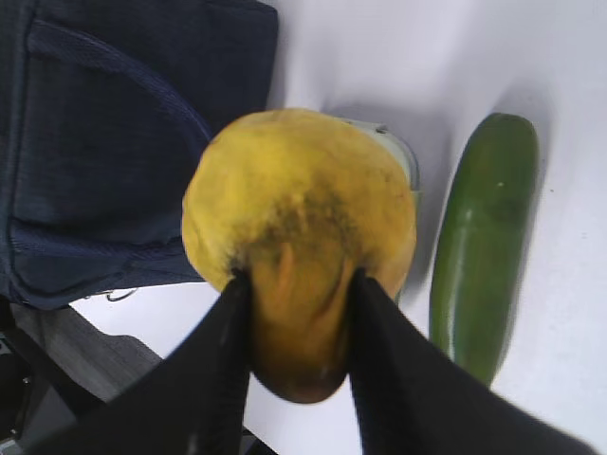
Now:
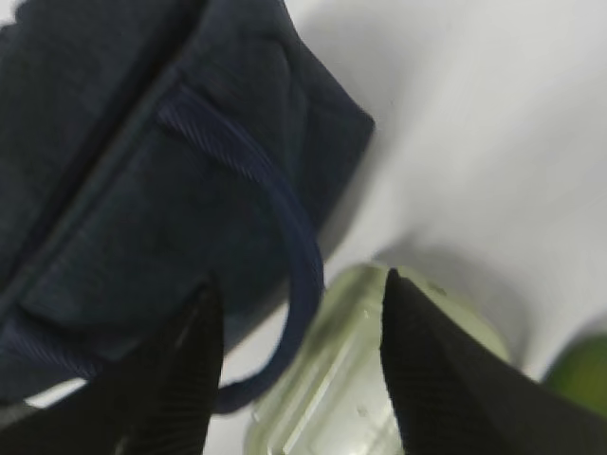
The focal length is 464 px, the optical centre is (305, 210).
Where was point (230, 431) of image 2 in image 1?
hidden
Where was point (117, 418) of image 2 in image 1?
on the gripper
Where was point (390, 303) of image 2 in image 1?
on the gripper
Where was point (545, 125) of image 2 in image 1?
out of view
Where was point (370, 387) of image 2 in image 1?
hidden
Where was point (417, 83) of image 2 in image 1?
out of view
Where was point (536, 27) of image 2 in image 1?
out of view
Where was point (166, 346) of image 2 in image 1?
on the gripper
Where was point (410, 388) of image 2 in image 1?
on the gripper
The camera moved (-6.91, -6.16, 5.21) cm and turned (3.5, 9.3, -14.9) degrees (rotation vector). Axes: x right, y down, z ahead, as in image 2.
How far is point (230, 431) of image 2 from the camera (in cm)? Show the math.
Same point in image 1: hidden, so can't triangulate
Depth ≈ 30.3 cm
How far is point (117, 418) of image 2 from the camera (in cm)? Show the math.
Same point in image 1: it moves with the camera, so can't triangulate
Depth ≈ 6.4 cm
